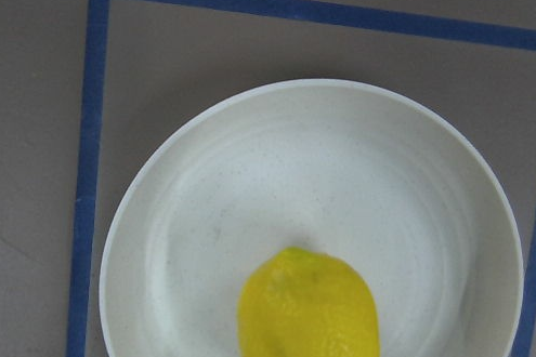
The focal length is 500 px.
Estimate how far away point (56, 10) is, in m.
0.24
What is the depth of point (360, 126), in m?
0.24
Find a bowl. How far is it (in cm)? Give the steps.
Pixel: (344, 170)
Edges: (101, 269), (522, 269)
Size in the image = 522 - 101 = 421 px
Physical size ≈ 19.5 cm
Depth = focal length * physical size / size in the image = 500 * 19.5 / 421 = 23.2 cm
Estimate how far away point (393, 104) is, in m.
0.23
